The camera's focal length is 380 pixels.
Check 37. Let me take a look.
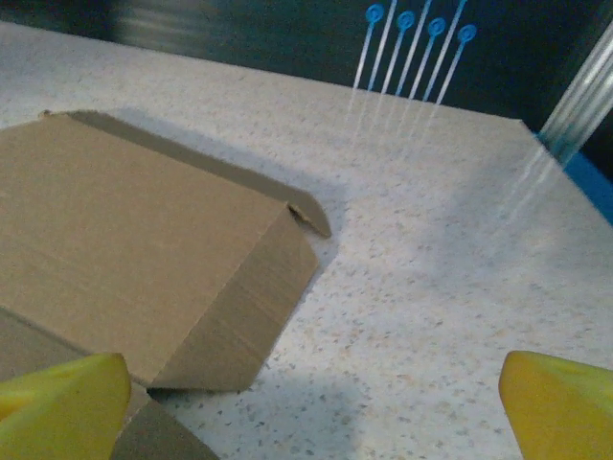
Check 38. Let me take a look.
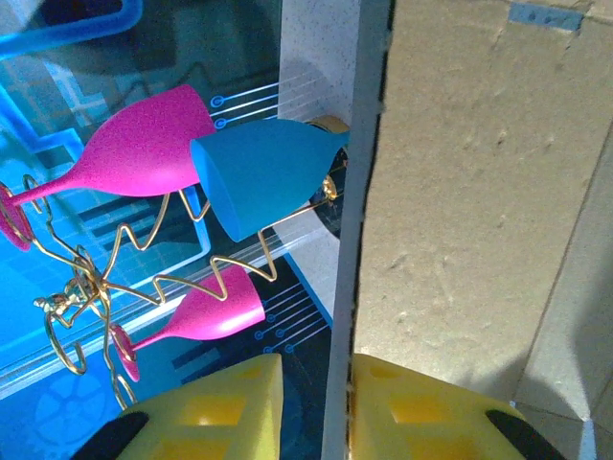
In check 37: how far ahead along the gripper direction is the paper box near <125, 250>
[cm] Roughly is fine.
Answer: In the gripper's forward direction, the gap from the tips to the paper box near <125, 250> measures 10 cm.
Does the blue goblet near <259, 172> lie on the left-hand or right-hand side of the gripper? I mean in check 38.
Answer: Relative to the gripper, the blue goblet near <259, 172> is on the left.
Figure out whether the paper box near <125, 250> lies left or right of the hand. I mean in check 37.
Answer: The paper box near <125, 250> lies to the gripper's left.
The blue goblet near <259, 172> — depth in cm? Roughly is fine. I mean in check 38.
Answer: From where the picture was taken, the blue goblet near <259, 172> is about 26 cm away.
